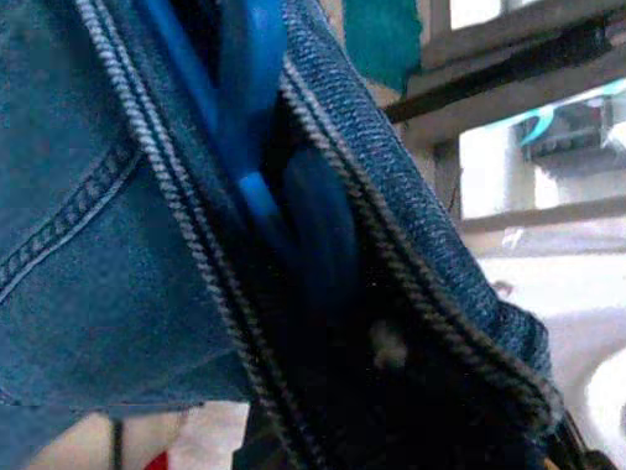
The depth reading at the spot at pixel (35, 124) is 112 mm.
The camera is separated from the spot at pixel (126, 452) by 831 mm.
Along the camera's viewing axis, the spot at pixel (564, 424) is 68 mm out.
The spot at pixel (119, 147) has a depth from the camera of 91 mm.
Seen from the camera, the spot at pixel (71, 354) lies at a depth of 124 mm.
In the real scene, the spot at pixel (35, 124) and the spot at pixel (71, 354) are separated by 56 mm, point to point.
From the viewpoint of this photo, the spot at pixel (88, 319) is 115 mm away.
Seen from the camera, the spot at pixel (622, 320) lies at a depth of 412 mm.
